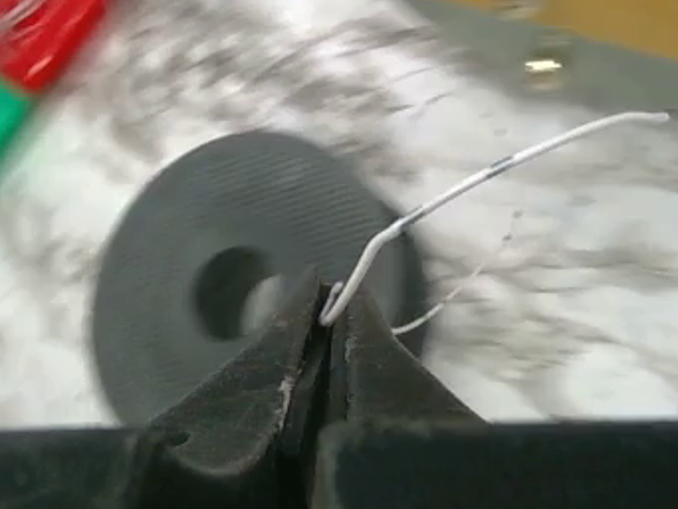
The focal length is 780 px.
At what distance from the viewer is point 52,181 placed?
621mm

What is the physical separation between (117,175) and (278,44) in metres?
0.16

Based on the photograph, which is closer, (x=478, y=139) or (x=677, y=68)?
(x=677, y=68)

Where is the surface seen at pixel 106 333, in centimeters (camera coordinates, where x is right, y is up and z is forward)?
(-13.8, -4.6, 47.4)

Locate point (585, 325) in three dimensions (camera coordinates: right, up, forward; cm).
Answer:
(13.7, -3.9, 43.1)

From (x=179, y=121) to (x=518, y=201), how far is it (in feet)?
0.88

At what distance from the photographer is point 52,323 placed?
58.0cm

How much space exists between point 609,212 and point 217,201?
231mm

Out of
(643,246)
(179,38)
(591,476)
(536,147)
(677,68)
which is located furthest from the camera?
(179,38)

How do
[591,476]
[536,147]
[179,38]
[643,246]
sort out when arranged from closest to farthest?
[591,476] < [643,246] < [536,147] < [179,38]

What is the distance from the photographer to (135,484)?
1.51 inches

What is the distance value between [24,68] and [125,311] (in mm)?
260

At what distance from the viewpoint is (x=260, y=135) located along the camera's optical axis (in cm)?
46.7

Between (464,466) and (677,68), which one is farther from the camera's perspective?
(677,68)

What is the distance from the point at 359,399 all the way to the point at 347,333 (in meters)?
0.02

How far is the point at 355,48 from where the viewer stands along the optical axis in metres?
0.54

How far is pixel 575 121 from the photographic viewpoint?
0.46 meters

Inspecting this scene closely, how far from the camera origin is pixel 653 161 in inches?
17.27

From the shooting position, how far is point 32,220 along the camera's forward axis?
0.62 metres

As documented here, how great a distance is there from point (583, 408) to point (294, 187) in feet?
0.66

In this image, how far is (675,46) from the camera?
341 millimetres

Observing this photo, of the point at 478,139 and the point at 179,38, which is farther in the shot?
the point at 179,38

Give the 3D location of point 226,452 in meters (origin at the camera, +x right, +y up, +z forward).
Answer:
(-0.010, -0.018, 0.072)
